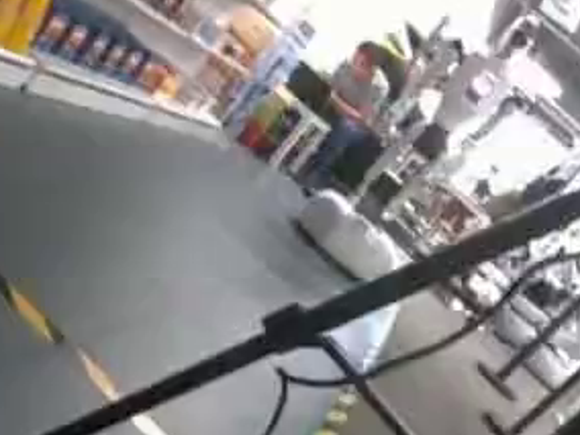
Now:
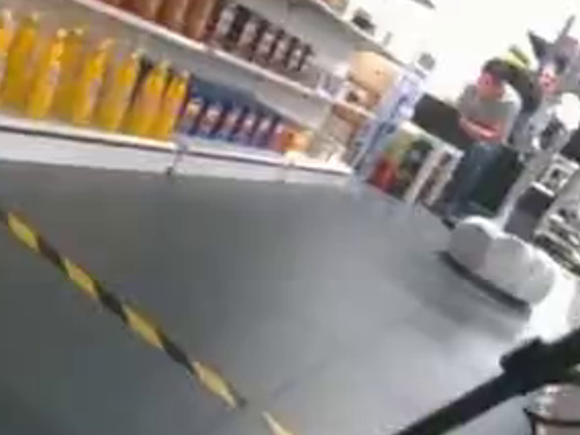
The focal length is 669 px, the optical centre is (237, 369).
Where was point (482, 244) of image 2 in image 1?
[332, 218]
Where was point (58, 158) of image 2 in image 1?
out of view
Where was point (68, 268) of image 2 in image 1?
out of view
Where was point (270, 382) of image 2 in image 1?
[94, 323]
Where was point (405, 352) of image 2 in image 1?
[238, 311]
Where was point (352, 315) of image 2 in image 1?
[192, 268]
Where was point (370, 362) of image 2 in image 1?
[201, 316]
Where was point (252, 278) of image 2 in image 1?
[94, 216]
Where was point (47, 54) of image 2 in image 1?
out of view
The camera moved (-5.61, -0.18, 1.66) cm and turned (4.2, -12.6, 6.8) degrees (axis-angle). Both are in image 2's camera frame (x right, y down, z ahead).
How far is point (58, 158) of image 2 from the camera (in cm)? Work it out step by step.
In image 1: out of view, so can't triangulate
Depth by eye ≈ 173.7 cm
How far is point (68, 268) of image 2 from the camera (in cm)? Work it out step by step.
In image 1: out of view, so can't triangulate
Depth by eye ≈ 126.5 cm
